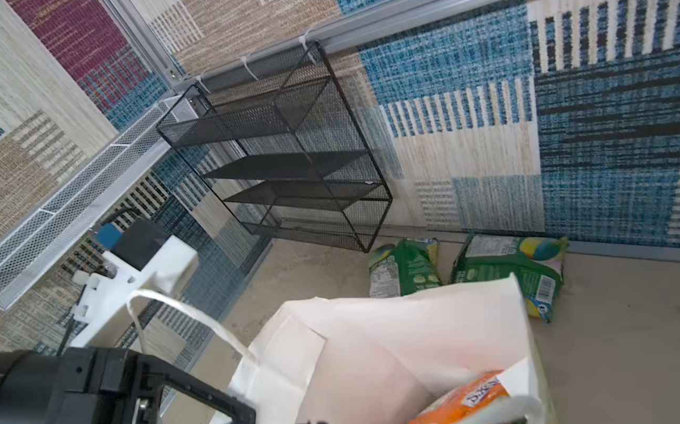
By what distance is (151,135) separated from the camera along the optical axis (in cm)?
67.0

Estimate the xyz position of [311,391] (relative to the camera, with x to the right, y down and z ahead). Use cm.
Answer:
(-1.9, 11.2, 22.5)

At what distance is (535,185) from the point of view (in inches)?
22.37

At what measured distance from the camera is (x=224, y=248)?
34.53 inches

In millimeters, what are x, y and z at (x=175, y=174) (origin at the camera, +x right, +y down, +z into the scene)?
(-369, -76, 774)

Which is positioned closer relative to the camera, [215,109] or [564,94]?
[564,94]

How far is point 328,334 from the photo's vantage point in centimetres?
23.3

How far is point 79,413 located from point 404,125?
550mm

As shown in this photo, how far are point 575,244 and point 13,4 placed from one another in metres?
0.950

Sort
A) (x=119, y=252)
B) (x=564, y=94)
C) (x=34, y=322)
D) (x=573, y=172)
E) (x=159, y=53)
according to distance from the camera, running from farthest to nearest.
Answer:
1. (x=159, y=53)
2. (x=34, y=322)
3. (x=573, y=172)
4. (x=564, y=94)
5. (x=119, y=252)

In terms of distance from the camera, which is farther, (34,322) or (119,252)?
(34,322)

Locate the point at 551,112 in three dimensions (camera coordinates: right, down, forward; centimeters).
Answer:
(26.4, -11.5, 48.8)

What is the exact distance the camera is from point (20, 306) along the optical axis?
550 millimetres

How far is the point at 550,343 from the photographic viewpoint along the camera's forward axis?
1.579ft

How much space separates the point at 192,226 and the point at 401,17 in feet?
1.997

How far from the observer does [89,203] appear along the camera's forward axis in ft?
1.950

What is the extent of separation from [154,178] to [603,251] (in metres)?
0.808

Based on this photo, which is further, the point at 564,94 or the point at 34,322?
the point at 34,322

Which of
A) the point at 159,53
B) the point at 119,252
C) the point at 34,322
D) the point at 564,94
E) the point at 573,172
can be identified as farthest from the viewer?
the point at 159,53

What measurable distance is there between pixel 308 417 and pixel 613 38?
461 millimetres

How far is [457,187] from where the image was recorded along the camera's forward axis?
2.087 feet

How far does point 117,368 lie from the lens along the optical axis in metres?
0.164

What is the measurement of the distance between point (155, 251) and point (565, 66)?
474mm
